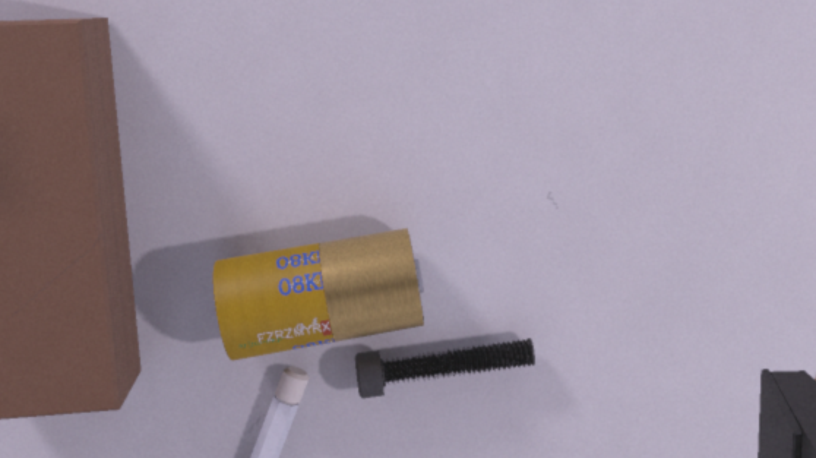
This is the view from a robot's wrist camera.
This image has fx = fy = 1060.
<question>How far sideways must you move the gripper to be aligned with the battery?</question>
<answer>My estimate is 29 mm left.</answer>
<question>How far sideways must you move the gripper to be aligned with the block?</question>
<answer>My estimate is 87 mm left.</answer>
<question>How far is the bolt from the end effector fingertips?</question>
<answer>144 mm from the fingertips.</answer>
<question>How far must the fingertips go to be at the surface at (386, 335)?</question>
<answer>approx 150 mm</answer>
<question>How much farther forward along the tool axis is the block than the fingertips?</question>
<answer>Still 105 mm.</answer>
